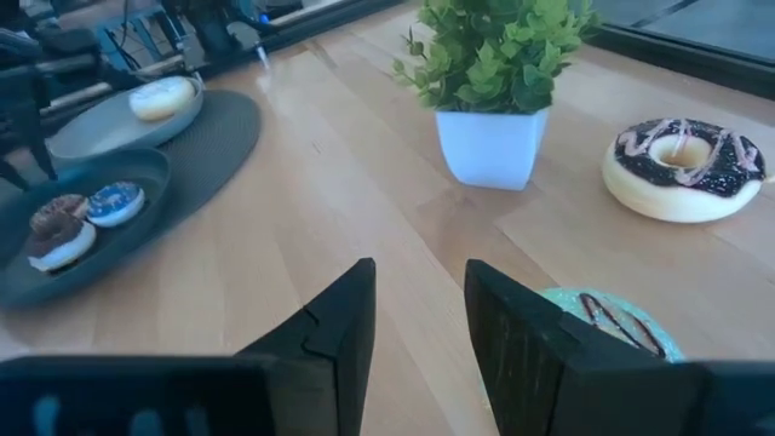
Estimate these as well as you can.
Looking at this wrist camera image, in which direction, left or right, would the green donut at (618, 320) have to be shifted to sit in line with the gripper?
left
If you compare how far the chocolate donut at (681, 164) and the potted plant are from the gripper's fingertips, which one is farther?
chocolate donut
As seen in the frame, should the chocolate donut at (681, 164) be carried up or down to reach the green donut at (618, 320)?
down
Advancing 30 mm: do the gripper fingertips pass the green donut at (618, 320)? Write 1 for yes and 0 for no.
0
